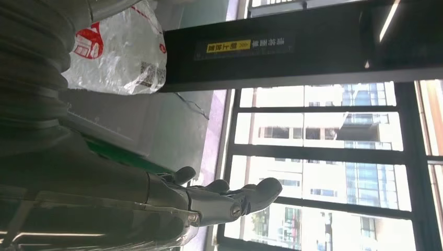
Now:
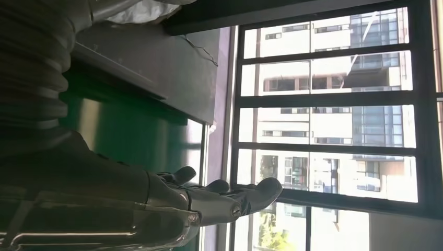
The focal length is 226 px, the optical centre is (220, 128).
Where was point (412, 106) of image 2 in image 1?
[404, 166]
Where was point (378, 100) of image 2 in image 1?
[370, 158]
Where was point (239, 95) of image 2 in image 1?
[233, 142]
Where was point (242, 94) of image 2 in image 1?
[236, 141]
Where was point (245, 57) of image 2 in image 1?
[241, 105]
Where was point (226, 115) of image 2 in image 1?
[219, 161]
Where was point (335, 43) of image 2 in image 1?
[328, 97]
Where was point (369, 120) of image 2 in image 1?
[362, 176]
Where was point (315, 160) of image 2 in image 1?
[309, 212]
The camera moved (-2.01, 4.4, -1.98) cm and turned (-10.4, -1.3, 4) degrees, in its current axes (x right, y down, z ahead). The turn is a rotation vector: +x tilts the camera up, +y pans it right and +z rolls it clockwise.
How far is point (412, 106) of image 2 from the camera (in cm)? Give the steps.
Same point in image 1: (404, 166)
Lens distortion: small
With the camera's turn undone = (404, 166) rotated by (10.4, 1.3, -4) degrees = (412, 112)
Parallax in y = 112 − 106 = 6 px, too small to triangulate
Estimated depth ≈ 182.4 cm
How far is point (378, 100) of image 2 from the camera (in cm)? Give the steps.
Same point in image 1: (370, 158)
Lens distortion: small
With the camera's turn undone = (370, 158) rotated by (10.4, 1.3, -4) degrees = (377, 106)
Parallax in y = 106 − 100 = 6 px, too small to triangulate
Estimated depth ≈ 192.6 cm
